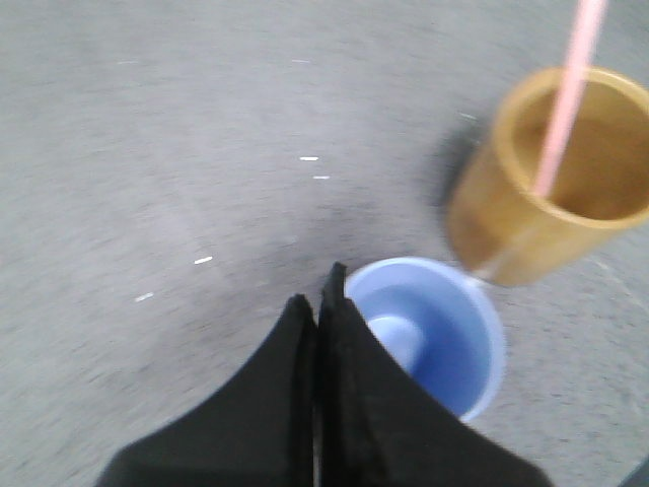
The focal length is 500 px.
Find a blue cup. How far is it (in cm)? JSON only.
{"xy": [427, 311], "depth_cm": 27.6}
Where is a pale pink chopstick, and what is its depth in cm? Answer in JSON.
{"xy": [589, 15], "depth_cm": 20.8}
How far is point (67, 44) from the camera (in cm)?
39.5
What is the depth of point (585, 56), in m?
0.22
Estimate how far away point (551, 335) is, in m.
0.32
